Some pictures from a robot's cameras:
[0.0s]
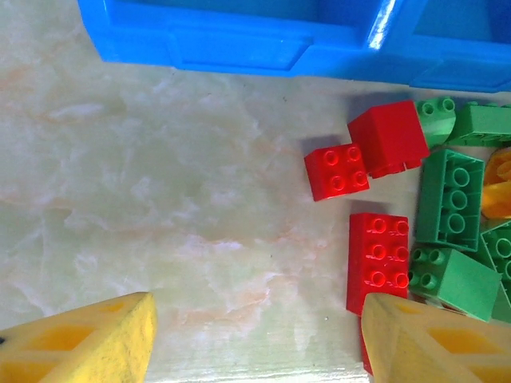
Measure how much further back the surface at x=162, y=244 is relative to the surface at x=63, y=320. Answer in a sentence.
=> It's 11.8 centimetres deeper.
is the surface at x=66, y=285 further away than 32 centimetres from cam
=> No.
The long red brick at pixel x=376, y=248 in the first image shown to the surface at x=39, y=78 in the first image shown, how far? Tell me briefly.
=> Best guess: 23.2 centimetres.
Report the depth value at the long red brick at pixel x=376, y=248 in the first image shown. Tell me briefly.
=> Estimated at 19.3 centimetres.
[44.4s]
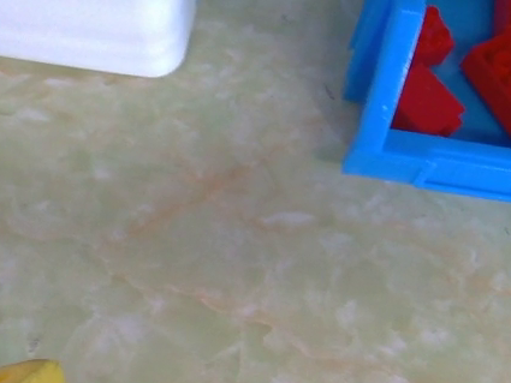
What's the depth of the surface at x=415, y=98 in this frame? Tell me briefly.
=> 26.6 centimetres.
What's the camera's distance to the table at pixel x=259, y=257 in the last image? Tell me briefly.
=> Roughly 26.1 centimetres from the viewpoint.
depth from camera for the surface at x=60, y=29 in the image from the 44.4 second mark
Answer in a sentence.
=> I'd say 25.0 centimetres.
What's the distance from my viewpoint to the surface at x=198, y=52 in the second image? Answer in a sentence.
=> The depth is 30.4 centimetres.
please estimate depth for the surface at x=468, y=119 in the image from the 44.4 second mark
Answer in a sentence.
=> It's about 29.6 centimetres away.
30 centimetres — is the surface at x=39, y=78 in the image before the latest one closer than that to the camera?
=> Yes.
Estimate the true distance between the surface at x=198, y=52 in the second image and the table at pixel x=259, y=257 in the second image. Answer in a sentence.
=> That's roughly 13.7 centimetres.
